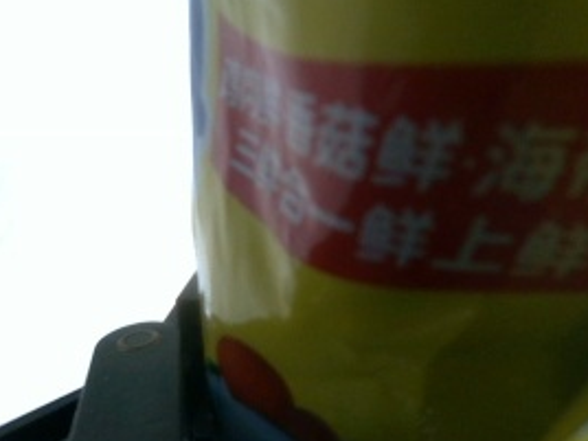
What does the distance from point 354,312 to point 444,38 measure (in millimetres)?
31

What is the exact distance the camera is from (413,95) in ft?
0.145

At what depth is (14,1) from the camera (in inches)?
7.45

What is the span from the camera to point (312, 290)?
0.056 metres

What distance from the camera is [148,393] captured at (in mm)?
67

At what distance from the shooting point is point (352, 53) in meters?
0.045

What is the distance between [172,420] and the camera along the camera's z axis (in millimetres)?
62

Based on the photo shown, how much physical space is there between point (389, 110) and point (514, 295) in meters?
0.024

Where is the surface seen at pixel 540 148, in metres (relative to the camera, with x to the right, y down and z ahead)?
(0.024, -0.007, 0.043)

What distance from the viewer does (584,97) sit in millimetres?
41

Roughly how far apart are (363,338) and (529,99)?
0.032 m

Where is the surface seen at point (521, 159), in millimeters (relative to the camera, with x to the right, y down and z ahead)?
(22, -6, 44)

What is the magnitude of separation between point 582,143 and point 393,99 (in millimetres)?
19

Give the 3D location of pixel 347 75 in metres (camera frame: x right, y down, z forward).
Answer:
(0.005, -0.014, 0.046)

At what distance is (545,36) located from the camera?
3.9 cm

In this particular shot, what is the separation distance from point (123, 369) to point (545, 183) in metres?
0.061

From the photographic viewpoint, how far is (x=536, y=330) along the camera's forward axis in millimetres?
51
